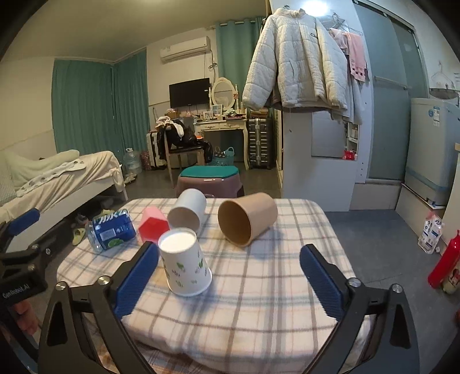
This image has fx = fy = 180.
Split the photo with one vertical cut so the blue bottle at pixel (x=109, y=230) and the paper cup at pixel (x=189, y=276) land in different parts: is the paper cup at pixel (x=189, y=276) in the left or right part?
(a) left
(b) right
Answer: (b) right
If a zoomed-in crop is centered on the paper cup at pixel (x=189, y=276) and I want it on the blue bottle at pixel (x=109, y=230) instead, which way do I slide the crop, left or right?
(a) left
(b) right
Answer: (a) left
